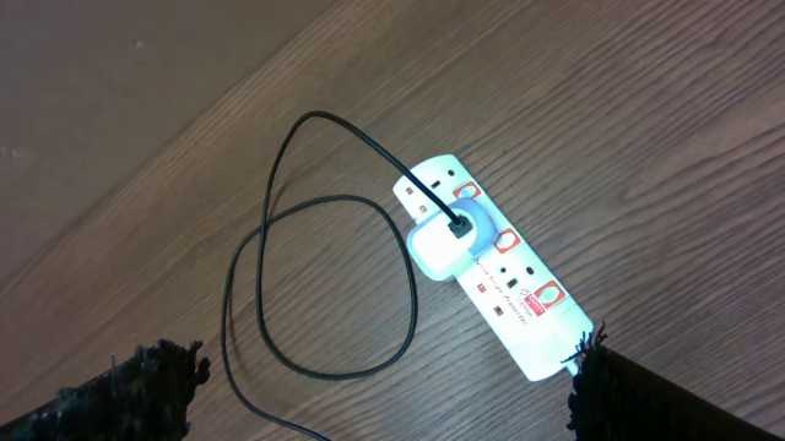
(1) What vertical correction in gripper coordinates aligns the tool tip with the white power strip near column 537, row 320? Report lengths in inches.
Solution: down 5.1 in
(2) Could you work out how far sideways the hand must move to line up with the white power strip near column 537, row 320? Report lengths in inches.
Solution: right 4.5 in
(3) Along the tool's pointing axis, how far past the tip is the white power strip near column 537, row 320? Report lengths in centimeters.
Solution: 17.6 cm
